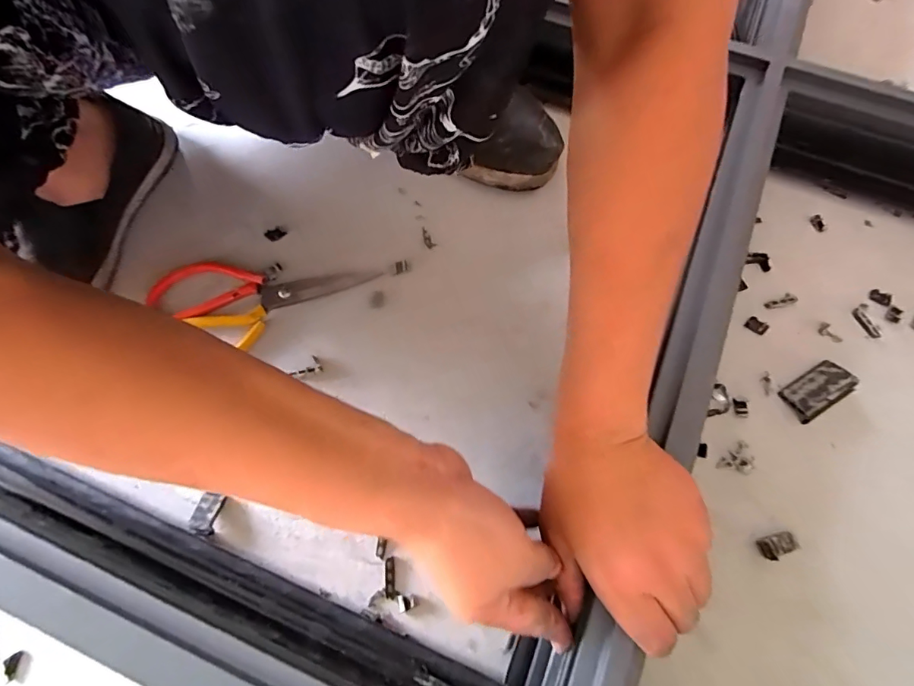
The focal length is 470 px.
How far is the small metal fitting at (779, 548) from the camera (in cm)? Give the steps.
Endpoints: (760, 554), (794, 535)
Physical size ≈ 2.8 cm
Size in pixels = √((794 - 760)² + (554 - 535)²) = 39 px
Depth = focal length × physical size / size in pixels = 470 × 2.8 / 39 = 33.7 cm
